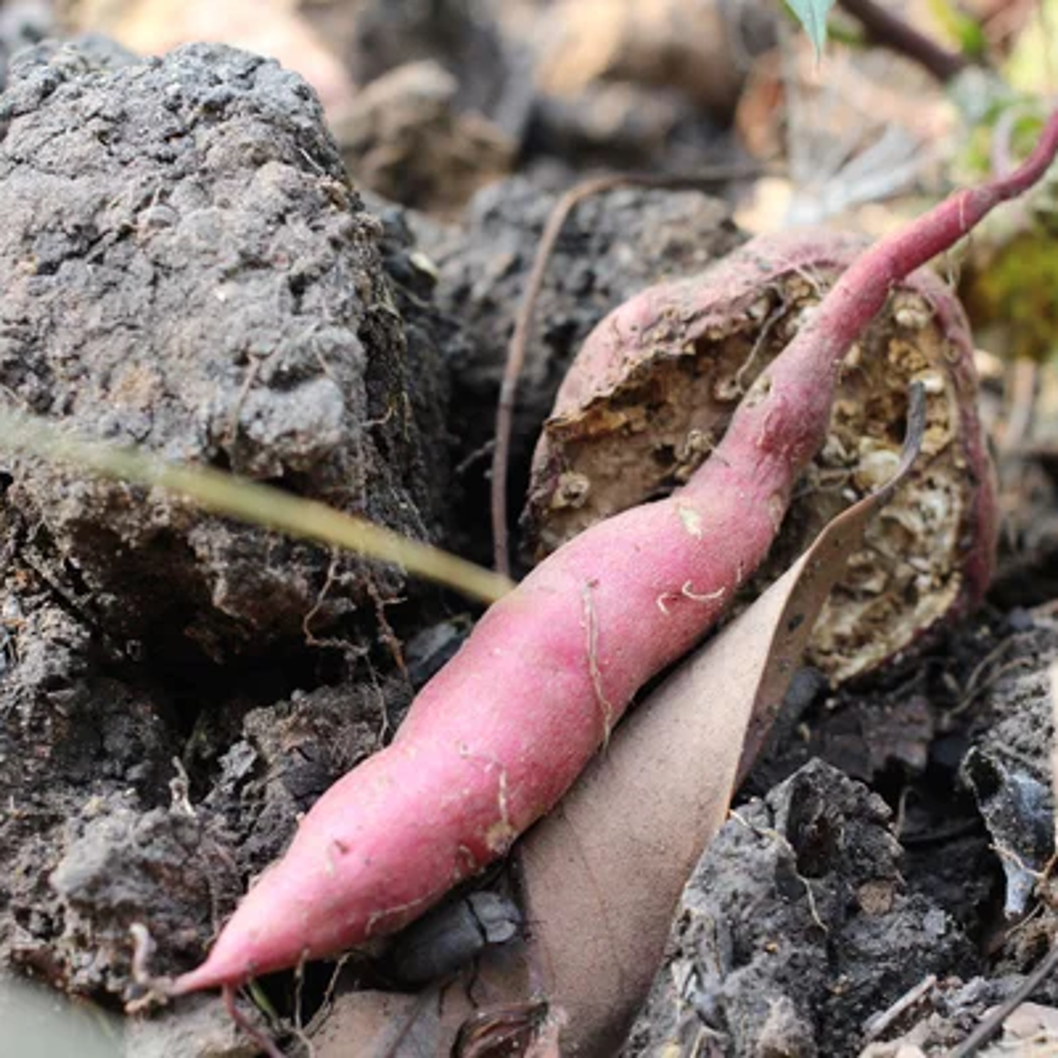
1. Which one is closer up, the cracked soil chunk at pixel [189, 337] or the thin twig at pixel [530, 321]?
the cracked soil chunk
2. Which one is closer up, pixel [911, 694] or pixel [752, 868]?
pixel [752, 868]
3. What's the z-distance of pixel [662, 633] from the camera (cm)?
28.5 cm
